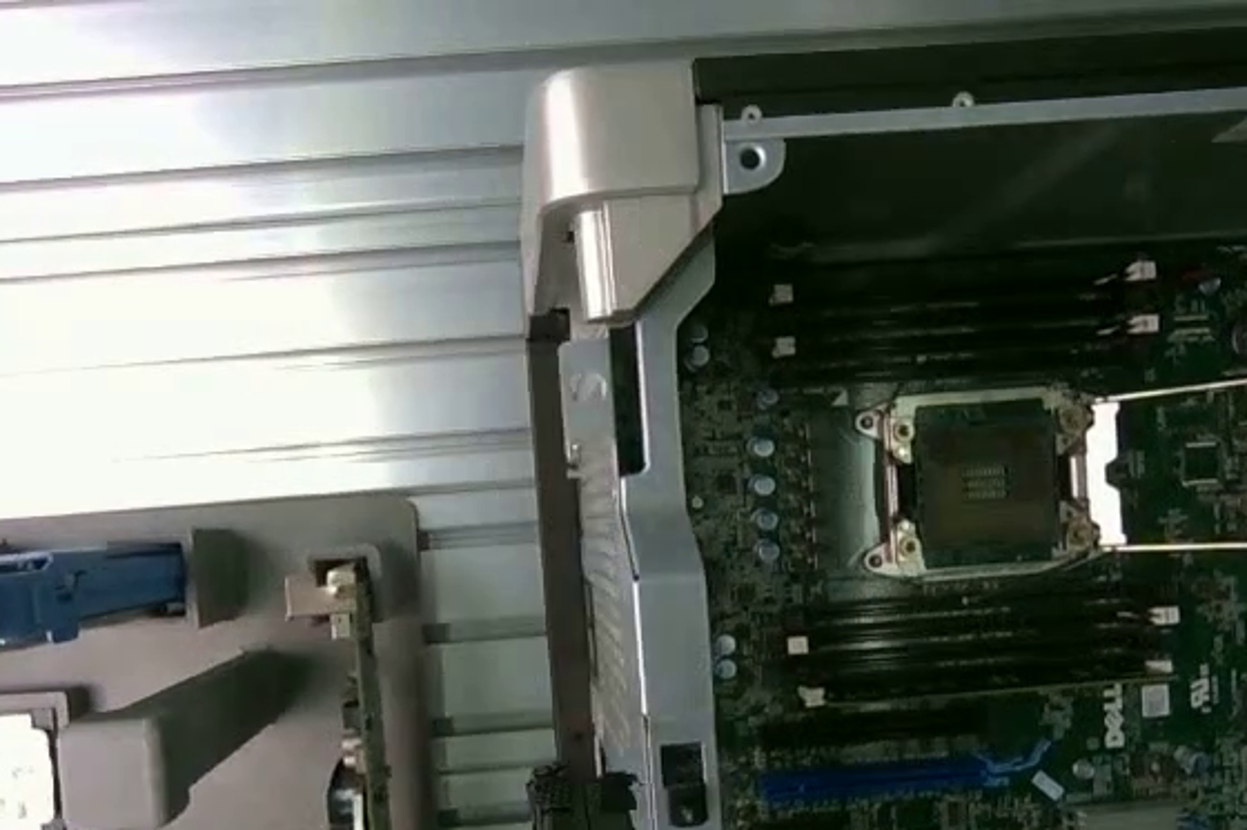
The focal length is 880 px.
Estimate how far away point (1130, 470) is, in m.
0.355
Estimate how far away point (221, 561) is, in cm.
35.1
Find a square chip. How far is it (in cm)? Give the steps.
Location: (987, 457)
Opposite edges: (982, 405), (991, 565)
Size in pixels = sqrt((991 - 982)**2 + (565 - 405)**2) = 160 px
Actual size ~ 6.5 cm
Distance from the camera = focal length * actual size / size in pixels = 880 * 6.5 / 160 = 35.8 cm
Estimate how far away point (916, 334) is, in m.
0.350
